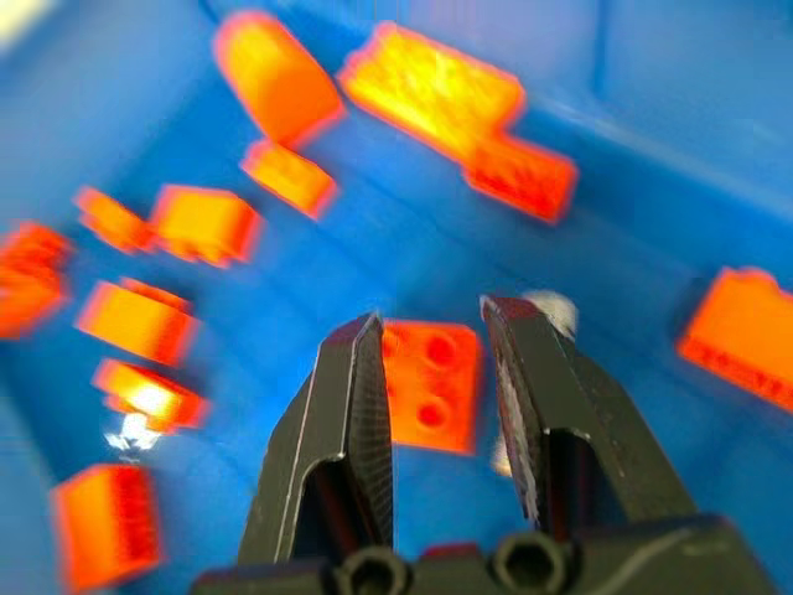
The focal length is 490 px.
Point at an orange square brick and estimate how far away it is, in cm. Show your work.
Pixel: (105, 508)
Edges: (57, 533), (156, 517)
Span in the image = √((156 − 57)² + (533 − 517)²) = 100 px
True span ≈ 3.0 cm
Depth = focal length × true span / span in the image = 490 × 3.0 / 100 = 14.7 cm
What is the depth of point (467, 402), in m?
0.13
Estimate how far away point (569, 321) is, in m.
0.14
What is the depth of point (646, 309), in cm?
13.6
